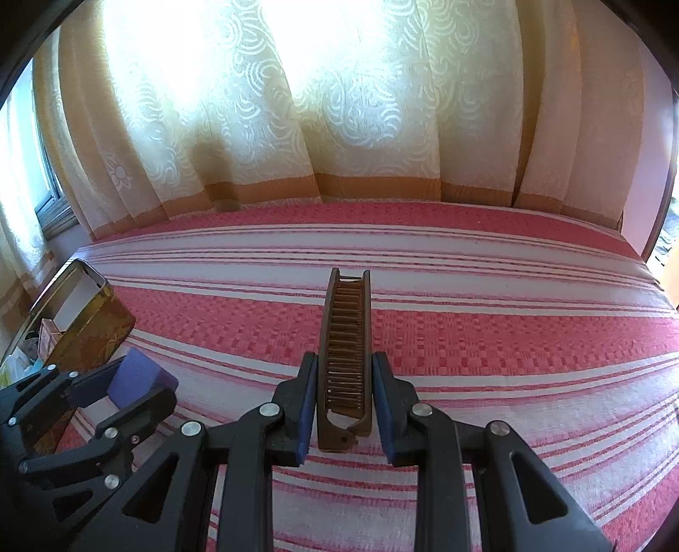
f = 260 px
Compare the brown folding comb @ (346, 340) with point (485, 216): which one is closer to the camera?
brown folding comb @ (346, 340)
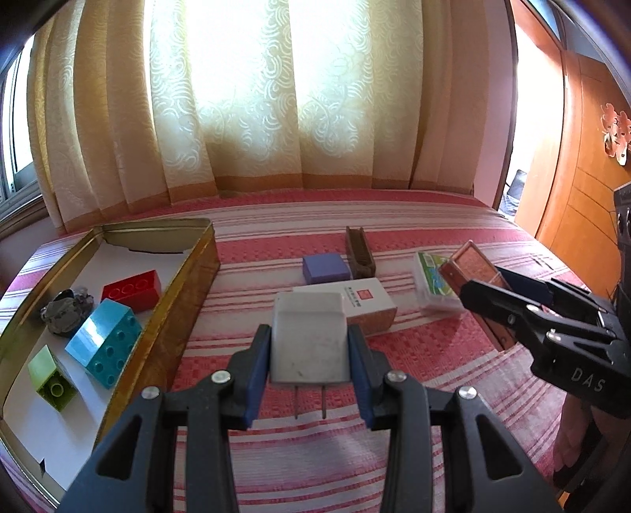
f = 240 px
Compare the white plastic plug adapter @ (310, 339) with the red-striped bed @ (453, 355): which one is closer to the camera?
white plastic plug adapter
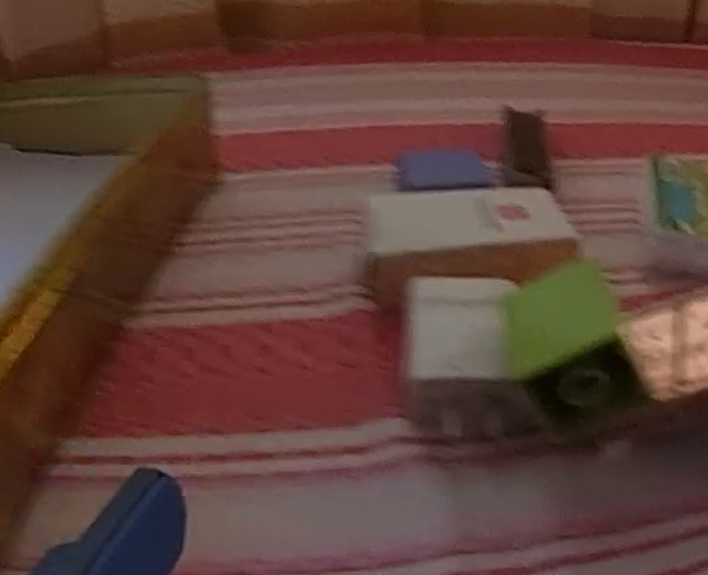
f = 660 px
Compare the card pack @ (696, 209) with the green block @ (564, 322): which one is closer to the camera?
green block
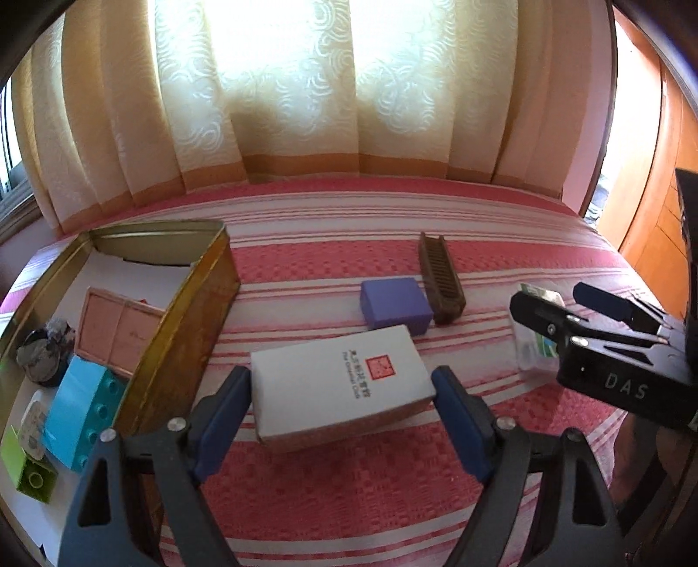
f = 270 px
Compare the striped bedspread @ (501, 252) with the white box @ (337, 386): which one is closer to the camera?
white box
